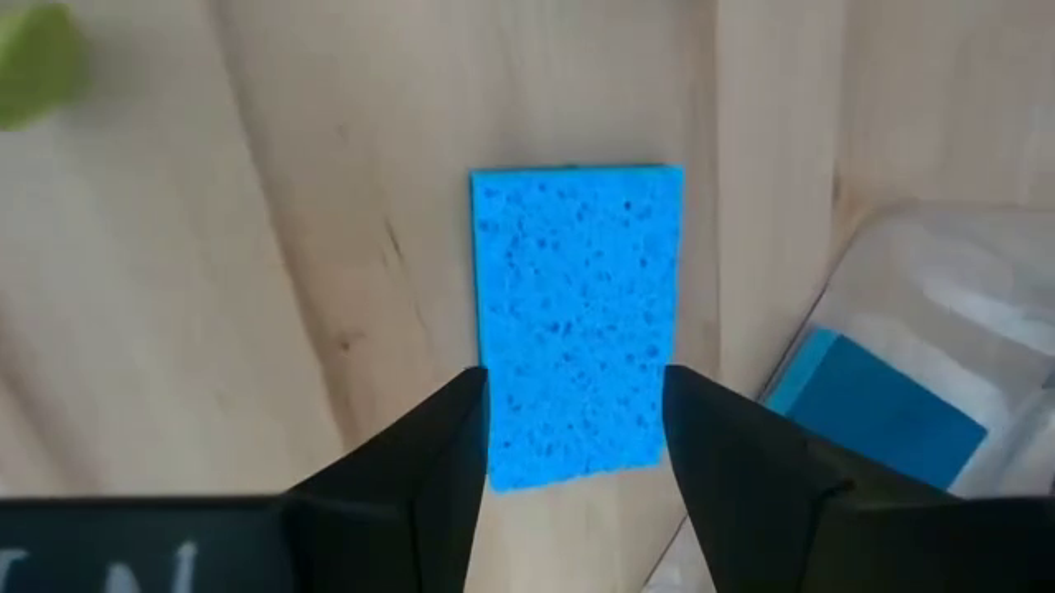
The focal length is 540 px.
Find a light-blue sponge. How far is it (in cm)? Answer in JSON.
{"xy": [572, 224], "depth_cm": 15.5}
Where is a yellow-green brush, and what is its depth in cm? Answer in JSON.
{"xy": [42, 42], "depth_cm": 12.3}
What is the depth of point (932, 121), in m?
0.193
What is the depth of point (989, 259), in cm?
21.9
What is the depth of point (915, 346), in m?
0.222
